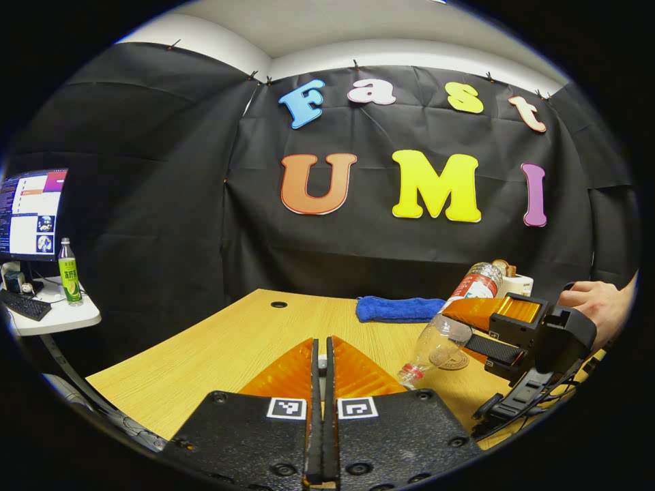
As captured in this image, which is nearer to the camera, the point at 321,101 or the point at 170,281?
the point at 170,281

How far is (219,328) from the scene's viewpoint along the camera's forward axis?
0.412 meters

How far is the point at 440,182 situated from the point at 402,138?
0.265 meters

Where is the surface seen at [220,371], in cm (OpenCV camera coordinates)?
(-17.3, 23.0, 26.0)

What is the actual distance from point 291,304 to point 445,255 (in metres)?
0.552

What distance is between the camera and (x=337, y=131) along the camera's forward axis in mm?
840

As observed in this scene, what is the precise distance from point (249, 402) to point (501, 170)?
1.027 meters

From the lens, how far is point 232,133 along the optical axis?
88.6 centimetres

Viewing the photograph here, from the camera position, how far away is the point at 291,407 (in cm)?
5.9

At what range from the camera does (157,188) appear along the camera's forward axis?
58.6 cm

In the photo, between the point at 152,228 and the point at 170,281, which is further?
the point at 170,281

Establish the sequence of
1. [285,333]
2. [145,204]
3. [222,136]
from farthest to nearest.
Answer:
1. [222,136]
2. [145,204]
3. [285,333]

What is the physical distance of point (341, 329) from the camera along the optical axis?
1.623 feet

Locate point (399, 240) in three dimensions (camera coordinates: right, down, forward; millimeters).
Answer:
(247, -20, 713)

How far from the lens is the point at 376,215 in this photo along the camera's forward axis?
2.447 feet

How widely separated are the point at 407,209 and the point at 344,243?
0.873 ft

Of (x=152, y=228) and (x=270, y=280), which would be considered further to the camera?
(x=270, y=280)

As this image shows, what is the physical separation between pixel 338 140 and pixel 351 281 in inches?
26.37

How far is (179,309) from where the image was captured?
0.661 meters

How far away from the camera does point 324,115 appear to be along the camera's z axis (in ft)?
2.832

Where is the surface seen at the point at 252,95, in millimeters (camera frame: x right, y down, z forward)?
(-464, -1066, 977)

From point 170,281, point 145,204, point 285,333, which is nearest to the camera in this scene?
point 285,333

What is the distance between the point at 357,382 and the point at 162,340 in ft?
2.902
